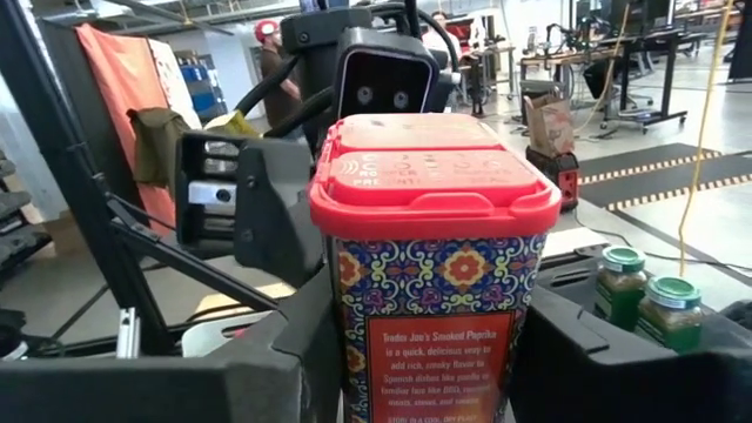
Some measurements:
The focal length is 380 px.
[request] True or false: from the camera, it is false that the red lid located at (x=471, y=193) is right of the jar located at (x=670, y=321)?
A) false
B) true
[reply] B)
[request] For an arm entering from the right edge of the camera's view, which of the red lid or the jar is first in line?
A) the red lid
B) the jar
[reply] B)
